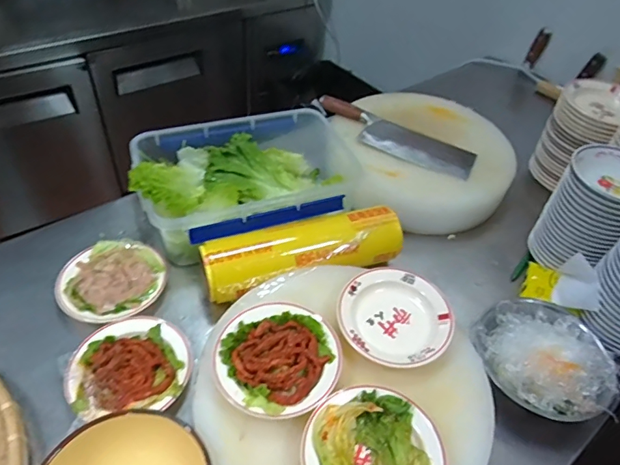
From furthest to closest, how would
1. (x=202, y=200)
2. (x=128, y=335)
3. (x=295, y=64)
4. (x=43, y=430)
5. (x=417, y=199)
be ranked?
(x=295, y=64) → (x=417, y=199) → (x=202, y=200) → (x=128, y=335) → (x=43, y=430)

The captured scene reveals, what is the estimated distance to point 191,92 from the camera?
1.988 metres

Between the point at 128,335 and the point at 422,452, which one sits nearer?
the point at 422,452

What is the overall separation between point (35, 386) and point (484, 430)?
1.915ft

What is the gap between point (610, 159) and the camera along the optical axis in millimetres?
809

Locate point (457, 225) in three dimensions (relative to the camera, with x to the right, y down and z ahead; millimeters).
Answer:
(298, -15, 945)

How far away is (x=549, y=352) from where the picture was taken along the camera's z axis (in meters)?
0.666

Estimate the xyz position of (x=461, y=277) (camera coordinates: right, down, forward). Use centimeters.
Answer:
(27.3, 8.0, 84.4)

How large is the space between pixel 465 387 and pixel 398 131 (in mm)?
570

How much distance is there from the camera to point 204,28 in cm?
173.4

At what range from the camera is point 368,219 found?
31.16 inches

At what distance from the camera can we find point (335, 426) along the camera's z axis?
1.760 ft

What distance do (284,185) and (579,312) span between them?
0.532m

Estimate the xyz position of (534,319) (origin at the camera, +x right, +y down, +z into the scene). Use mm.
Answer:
(345, 134, 719)

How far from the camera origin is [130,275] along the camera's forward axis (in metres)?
0.743

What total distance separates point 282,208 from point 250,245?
0.289 ft

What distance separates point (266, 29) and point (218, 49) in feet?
0.759

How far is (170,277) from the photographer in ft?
2.598

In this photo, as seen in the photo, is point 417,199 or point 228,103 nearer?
point 417,199

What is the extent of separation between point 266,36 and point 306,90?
0.348 m

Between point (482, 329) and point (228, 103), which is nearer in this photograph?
point (482, 329)

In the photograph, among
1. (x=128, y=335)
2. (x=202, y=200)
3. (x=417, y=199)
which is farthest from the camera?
(x=417, y=199)

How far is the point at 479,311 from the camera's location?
80.6 centimetres
